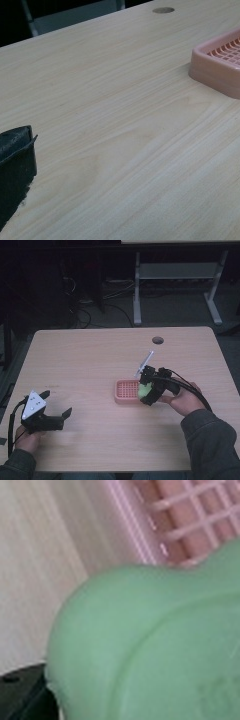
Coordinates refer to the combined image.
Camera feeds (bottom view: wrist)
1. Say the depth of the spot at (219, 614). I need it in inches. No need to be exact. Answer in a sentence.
The spot at (219, 614) has a depth from the camera of 3 inches.
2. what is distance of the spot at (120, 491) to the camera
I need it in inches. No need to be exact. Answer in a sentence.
The range from the camera to the spot at (120, 491) is 6 inches.
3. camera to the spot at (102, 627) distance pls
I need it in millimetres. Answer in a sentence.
In camera coordinates, the spot at (102, 627) has a depth of 75 millimetres.
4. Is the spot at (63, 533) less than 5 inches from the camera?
no
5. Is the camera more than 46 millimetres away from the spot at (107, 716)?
yes
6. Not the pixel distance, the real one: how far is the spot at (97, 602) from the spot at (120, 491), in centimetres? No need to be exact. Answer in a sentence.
The estimated distance from the spot at (120, 491) to the spot at (97, 602) is 8 centimetres.
